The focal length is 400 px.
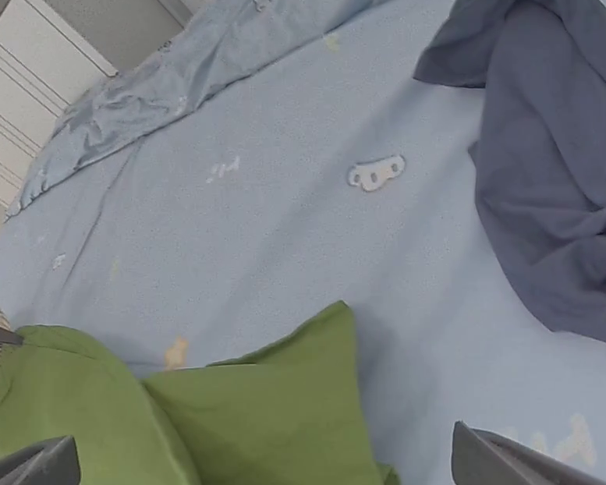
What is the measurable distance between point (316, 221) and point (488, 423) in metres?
0.212

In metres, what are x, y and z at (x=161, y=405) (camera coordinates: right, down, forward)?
(-0.098, 0.116, 0.262)

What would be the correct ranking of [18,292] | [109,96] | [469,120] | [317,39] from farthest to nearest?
[109,96]
[18,292]
[317,39]
[469,120]

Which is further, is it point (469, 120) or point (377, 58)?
point (377, 58)

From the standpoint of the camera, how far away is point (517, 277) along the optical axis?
0.711ft

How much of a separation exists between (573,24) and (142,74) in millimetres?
914

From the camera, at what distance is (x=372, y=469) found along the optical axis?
18.8 cm

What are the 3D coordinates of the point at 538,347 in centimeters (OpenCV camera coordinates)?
(13.0, 5.6, 20.3)

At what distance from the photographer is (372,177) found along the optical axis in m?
0.344

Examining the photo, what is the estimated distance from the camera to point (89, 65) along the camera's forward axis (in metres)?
1.276

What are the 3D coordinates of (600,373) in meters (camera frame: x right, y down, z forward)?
(0.153, 0.065, 0.177)

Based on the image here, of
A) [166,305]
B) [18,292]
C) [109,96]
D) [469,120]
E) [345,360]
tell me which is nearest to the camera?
[345,360]

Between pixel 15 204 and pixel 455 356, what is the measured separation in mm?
1419

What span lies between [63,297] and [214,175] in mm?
319

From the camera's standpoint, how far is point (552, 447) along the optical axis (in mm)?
171

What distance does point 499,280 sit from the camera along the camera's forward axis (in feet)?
0.777

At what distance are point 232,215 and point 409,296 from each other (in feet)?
0.746

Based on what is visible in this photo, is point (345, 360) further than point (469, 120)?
No

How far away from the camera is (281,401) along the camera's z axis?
22.5 centimetres

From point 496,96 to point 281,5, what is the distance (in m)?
0.448

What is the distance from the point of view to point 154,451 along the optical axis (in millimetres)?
244

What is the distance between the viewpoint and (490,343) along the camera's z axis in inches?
8.62
